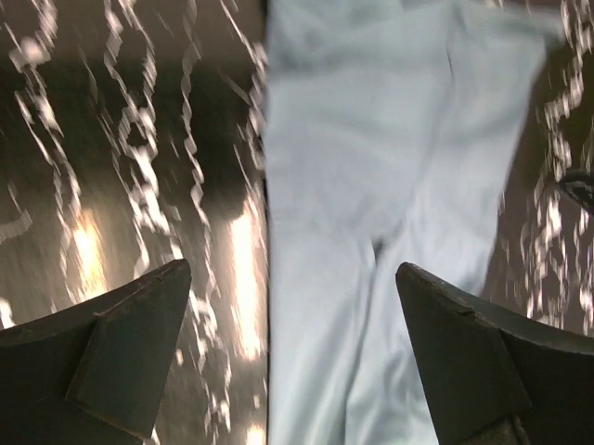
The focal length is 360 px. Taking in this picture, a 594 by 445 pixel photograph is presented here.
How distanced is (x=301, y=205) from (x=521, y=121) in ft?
0.863

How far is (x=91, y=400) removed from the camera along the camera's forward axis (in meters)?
0.081

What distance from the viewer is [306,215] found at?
32.7 centimetres

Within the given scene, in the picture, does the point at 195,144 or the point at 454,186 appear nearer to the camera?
the point at 195,144

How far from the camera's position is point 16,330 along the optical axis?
7.5cm

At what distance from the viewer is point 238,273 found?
1.044ft

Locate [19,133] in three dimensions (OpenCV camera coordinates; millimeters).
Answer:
(-194, -65, 249)

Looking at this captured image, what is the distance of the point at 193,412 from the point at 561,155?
48.2 centimetres

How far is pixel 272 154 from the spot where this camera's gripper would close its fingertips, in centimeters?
17.9

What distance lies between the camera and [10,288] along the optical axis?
26.5cm

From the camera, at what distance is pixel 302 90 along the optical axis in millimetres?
305

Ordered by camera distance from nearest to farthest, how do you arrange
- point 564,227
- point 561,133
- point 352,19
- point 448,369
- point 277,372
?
point 448,369, point 352,19, point 277,372, point 561,133, point 564,227

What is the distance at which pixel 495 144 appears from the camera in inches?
14.97

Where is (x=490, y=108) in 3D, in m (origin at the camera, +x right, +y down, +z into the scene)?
(0.198, -0.122, 0.370)

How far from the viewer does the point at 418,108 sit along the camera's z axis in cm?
34.3

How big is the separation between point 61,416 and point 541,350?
0.093 metres

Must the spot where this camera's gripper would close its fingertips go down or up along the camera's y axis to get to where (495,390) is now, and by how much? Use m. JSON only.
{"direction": "down", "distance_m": 0.017}

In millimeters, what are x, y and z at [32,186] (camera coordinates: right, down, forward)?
(-191, -28, 258)

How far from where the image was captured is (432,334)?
0.116 m

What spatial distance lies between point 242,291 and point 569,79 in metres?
0.419

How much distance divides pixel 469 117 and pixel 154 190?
308 millimetres

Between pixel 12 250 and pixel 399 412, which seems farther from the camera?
pixel 399 412

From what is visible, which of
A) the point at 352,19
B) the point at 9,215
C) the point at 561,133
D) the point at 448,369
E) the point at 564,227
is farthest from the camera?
the point at 564,227

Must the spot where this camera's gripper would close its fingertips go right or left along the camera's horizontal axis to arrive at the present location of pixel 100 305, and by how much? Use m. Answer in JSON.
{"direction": "left", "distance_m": 0.050}

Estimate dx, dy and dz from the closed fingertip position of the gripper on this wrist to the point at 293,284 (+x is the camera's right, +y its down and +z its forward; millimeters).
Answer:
(-2, 34, 185)

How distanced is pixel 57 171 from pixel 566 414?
306 mm

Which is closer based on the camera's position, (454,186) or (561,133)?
(454,186)
